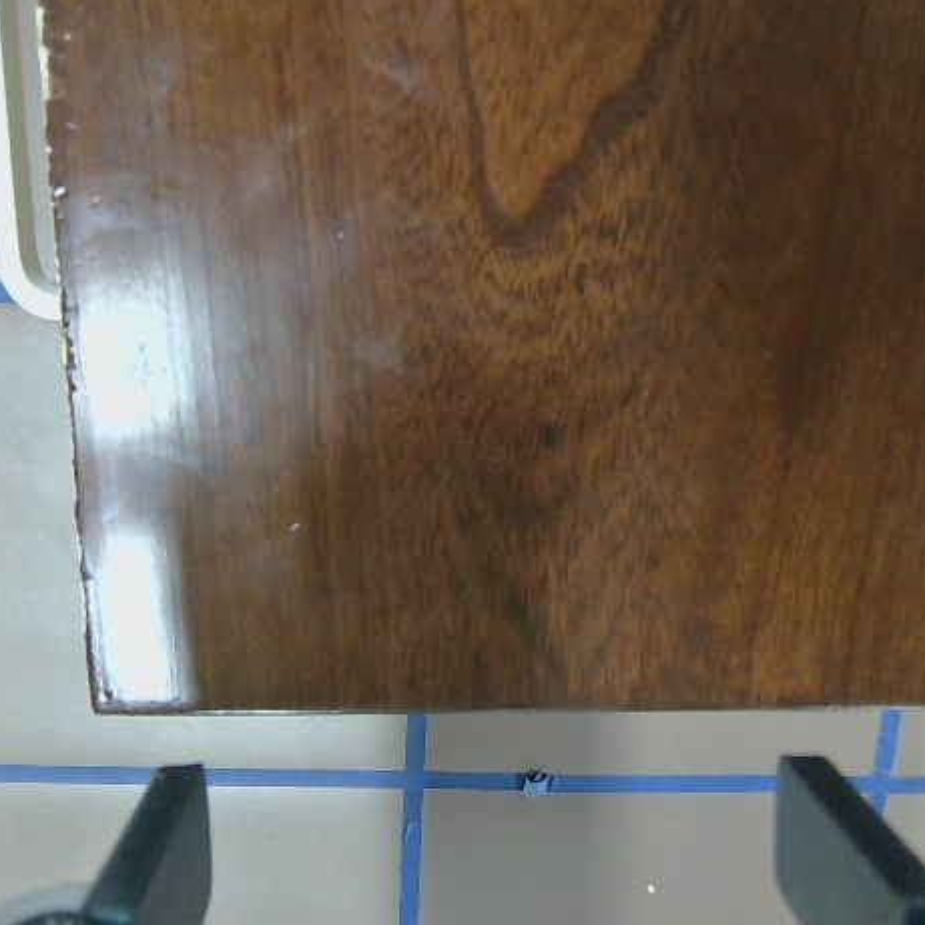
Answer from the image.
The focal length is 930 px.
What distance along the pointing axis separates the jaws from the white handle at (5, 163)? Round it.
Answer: 11 centimeters in the pointing direction.
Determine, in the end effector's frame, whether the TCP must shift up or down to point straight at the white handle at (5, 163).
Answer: Move the gripper up.
